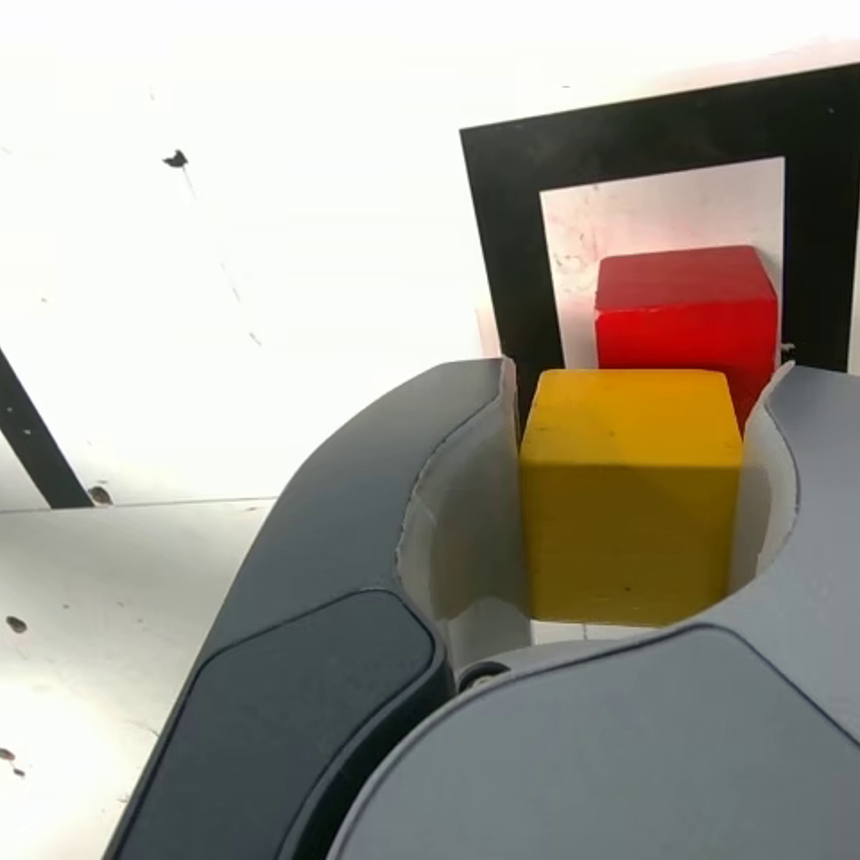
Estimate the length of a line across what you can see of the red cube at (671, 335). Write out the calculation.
Actual size: about 4.0 cm
Opposite edges: (595, 335), (780, 335)
Apparent size = 780 - 595 = 185 px
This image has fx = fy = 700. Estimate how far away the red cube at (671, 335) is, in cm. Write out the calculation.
Distance from the camera = focal length * actual size / apparent size = 700 * 4.0 / 185 = 15.1 cm
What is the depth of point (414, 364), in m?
0.215
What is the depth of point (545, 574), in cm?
13.2
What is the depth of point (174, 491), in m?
0.256
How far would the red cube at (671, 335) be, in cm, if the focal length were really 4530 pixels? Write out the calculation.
Distance from the camera = focal length * actual size / apparent size = 4530 * 4.0 / 185 = 97.9 cm
